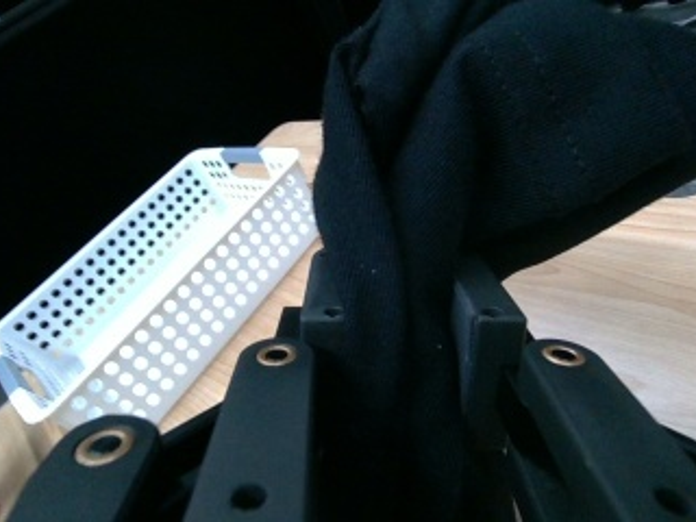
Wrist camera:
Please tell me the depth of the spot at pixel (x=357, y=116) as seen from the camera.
8.7 cm
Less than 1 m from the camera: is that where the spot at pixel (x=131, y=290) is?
Yes
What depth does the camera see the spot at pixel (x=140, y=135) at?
115.2 cm
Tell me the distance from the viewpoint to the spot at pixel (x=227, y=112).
124.4 cm
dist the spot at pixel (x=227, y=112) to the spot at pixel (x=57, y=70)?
38.8 cm
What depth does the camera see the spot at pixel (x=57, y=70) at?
101.5 cm
